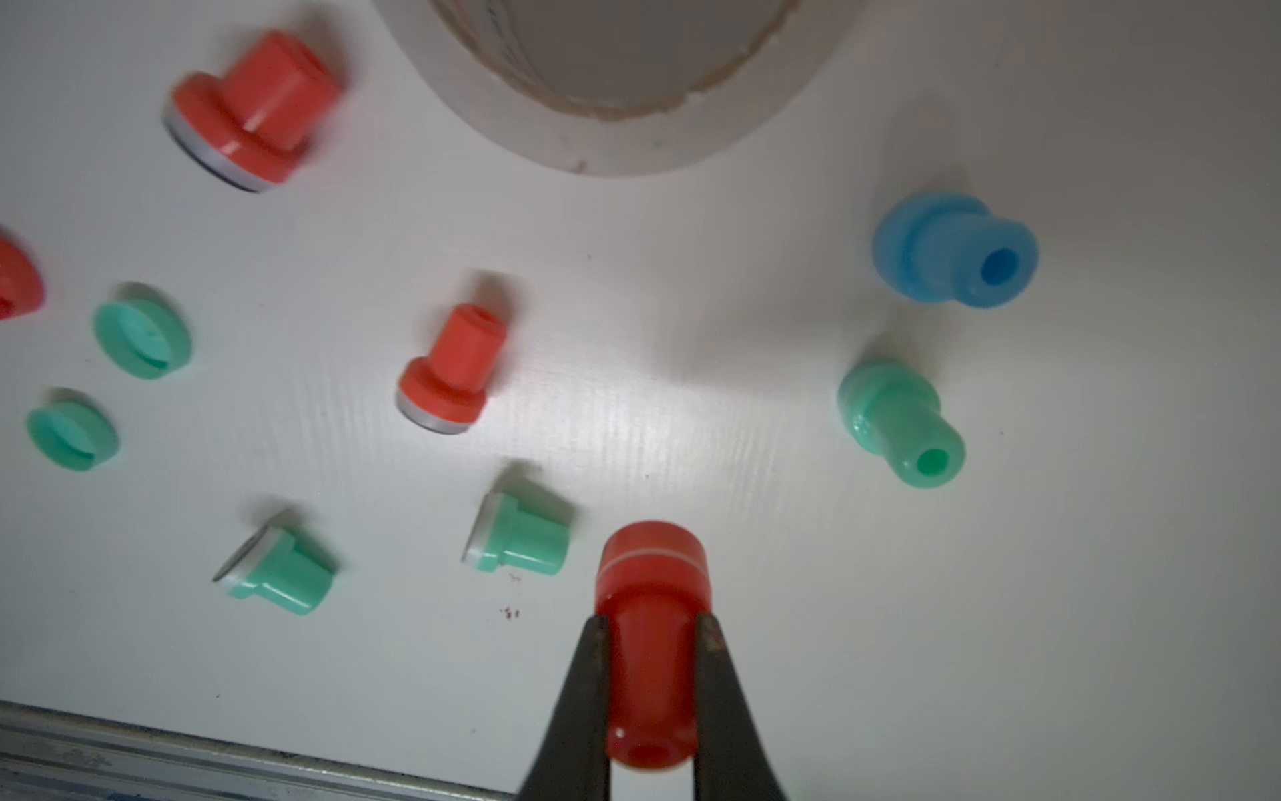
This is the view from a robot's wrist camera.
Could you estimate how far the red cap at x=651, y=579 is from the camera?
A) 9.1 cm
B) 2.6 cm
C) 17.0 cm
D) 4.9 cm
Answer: A
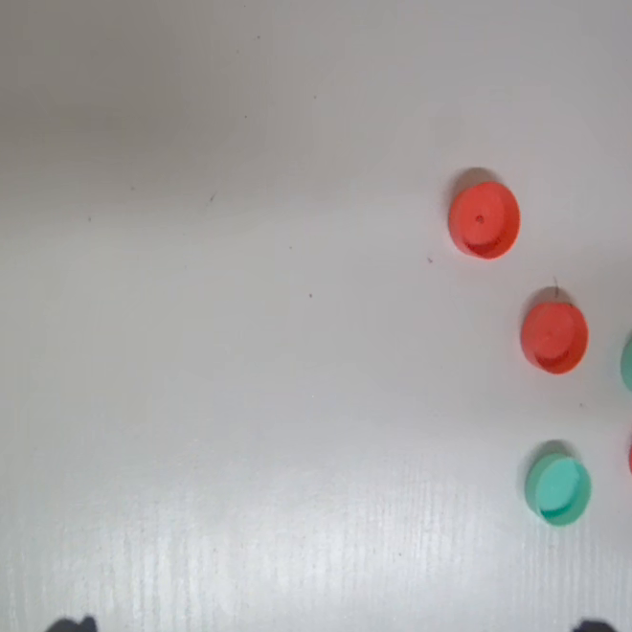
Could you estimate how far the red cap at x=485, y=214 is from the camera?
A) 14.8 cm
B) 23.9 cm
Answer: B
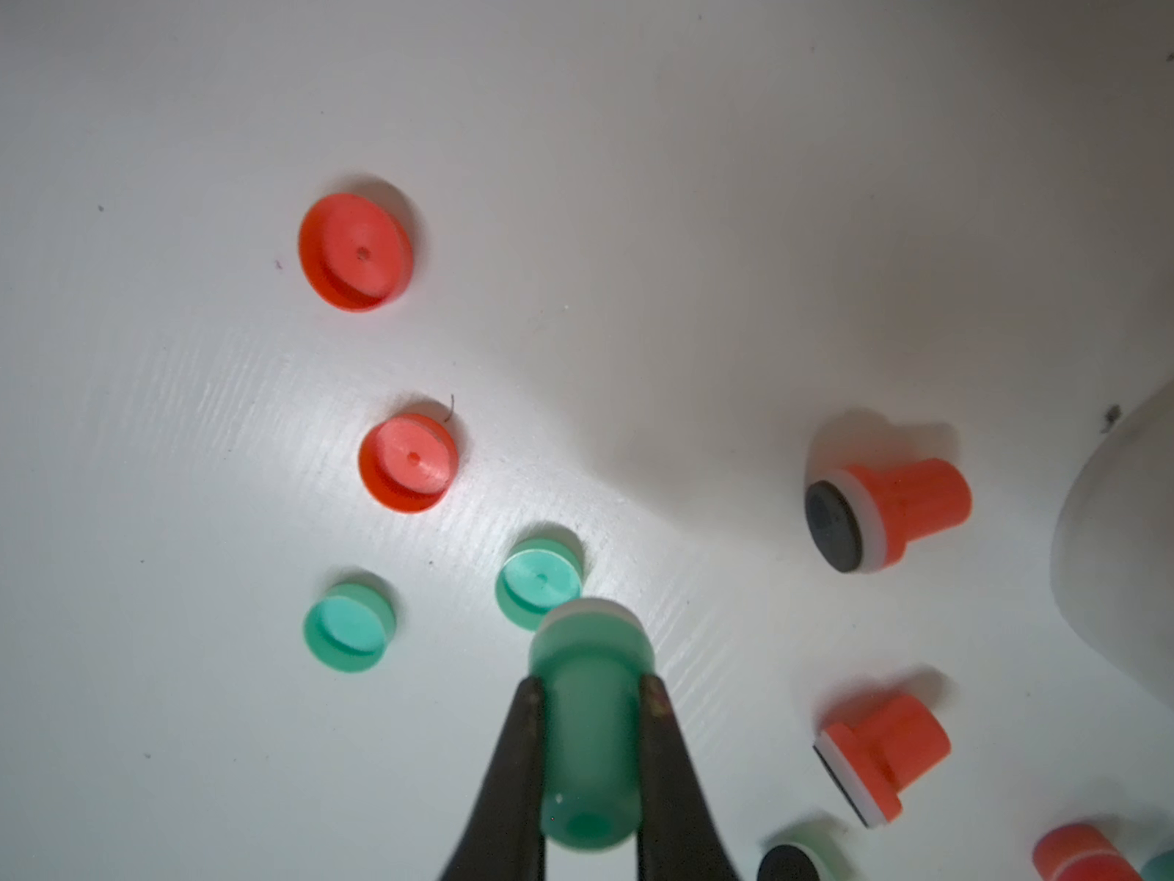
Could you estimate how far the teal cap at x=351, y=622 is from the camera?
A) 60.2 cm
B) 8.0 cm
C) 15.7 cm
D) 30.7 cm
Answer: C
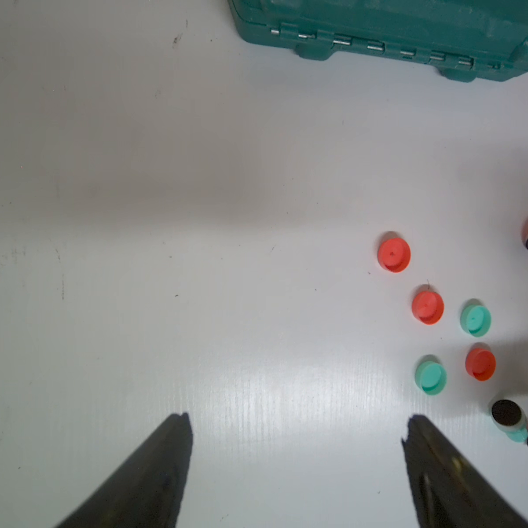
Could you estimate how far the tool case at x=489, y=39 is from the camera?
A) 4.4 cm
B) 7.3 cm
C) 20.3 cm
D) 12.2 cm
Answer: C
